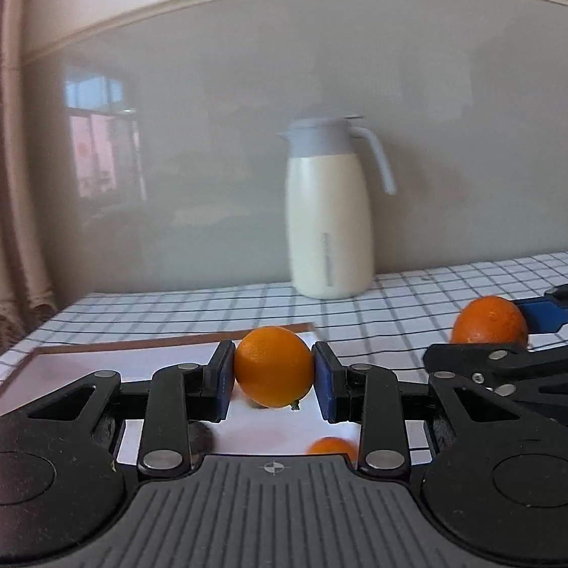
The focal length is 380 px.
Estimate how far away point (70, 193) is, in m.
0.698
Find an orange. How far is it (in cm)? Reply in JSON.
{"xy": [273, 366], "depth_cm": 13.3}
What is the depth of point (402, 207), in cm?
64.7
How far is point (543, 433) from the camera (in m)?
0.058
